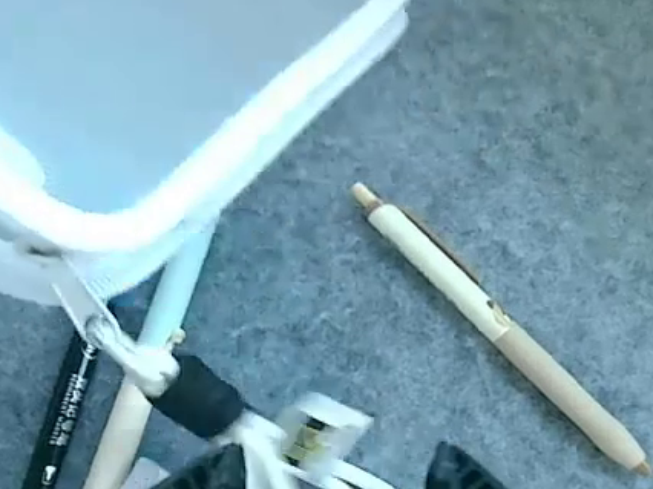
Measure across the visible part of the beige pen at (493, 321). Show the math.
Real size ≈ 14.4 cm
Edges: (355, 184), (648, 474)
Apparent size = √((648 − 355)² + (474 − 184)²) = 412 px
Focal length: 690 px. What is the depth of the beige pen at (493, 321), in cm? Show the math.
Depth = focal length × real size / apparent size = 690 × 14.4 / 412 = 24.1 cm
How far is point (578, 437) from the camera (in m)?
0.244
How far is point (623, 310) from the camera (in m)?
0.258
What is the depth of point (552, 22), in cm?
29.5
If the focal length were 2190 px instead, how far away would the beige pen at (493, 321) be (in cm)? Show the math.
Depth = focal length × real size / apparent size = 2190 × 14.4 / 412 = 76.5 cm
